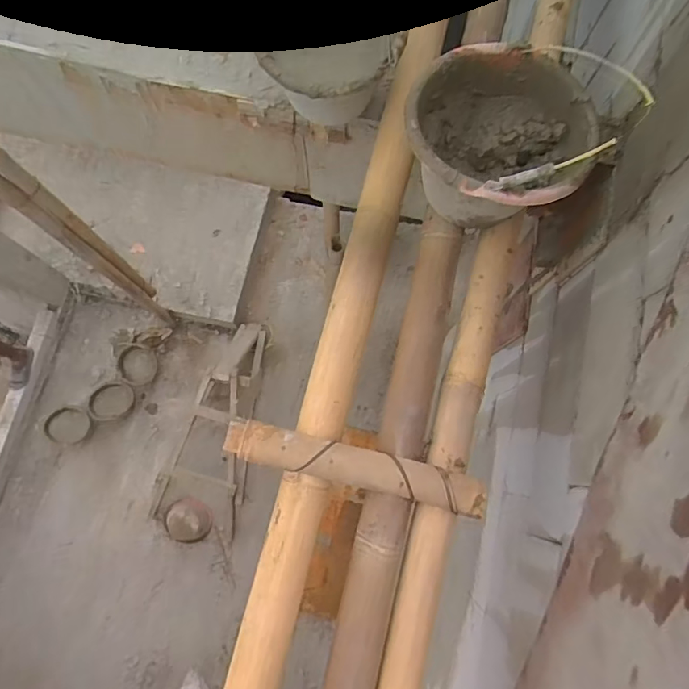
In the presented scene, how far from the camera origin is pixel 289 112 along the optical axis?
42.77 inches

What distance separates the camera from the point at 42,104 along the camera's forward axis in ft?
4.17

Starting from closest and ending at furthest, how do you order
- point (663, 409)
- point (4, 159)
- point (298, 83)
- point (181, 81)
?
1. point (663, 409)
2. point (298, 83)
3. point (181, 81)
4. point (4, 159)

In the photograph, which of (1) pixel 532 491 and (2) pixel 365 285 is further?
(1) pixel 532 491

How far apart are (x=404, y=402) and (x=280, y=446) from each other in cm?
21.8

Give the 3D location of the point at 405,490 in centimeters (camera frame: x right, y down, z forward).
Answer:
(9.9, 23.7, 83.5)

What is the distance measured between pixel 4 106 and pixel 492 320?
1325 millimetres

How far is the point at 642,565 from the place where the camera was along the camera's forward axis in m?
0.68

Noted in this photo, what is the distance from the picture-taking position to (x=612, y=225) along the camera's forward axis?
1.02 metres

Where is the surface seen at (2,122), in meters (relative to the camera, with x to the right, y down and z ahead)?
(-0.910, -0.592, 1.375)

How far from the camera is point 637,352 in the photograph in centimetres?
81.2

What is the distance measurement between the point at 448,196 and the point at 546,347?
0.56 metres

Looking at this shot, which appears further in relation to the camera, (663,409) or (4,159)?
(4,159)

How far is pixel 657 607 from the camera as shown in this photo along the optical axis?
0.63 meters

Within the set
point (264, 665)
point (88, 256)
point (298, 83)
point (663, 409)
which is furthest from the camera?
point (88, 256)

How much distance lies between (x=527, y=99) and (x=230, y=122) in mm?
640

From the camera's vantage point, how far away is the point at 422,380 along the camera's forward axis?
89.6cm

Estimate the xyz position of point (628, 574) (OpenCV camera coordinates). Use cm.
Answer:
(38.9, 31.5, 70.7)

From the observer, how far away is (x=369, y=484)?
82.6 centimetres

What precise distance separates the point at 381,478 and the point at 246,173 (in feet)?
3.07

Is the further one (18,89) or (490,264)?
(18,89)

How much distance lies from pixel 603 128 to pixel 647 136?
0.546 feet

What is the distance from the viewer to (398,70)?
1038 mm
